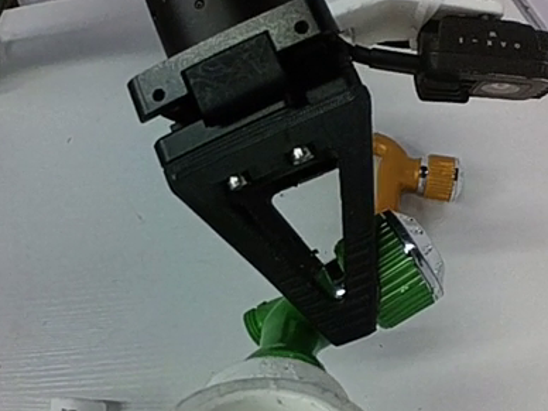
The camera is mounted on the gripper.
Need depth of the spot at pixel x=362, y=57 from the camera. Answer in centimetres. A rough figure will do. 17
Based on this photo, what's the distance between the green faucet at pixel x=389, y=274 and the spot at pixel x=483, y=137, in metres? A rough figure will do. 0.35
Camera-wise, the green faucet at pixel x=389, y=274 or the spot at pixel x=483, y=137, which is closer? green faucet at pixel x=389, y=274
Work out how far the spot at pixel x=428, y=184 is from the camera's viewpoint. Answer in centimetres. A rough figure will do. 38
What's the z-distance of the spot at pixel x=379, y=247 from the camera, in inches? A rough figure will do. 6
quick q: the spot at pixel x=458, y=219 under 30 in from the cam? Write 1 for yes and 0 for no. 1
